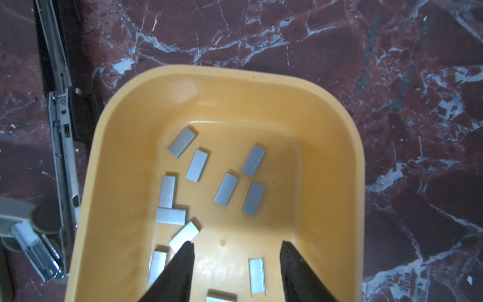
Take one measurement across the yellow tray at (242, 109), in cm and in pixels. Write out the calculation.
Physical size ≈ 16.4 cm
Opposite edges: (85, 182), (364, 188)
Size in the image = √((364 − 85)² + (188 − 182)²) = 279 px
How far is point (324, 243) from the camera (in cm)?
12.6
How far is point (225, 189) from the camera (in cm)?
15.7
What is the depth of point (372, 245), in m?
0.16
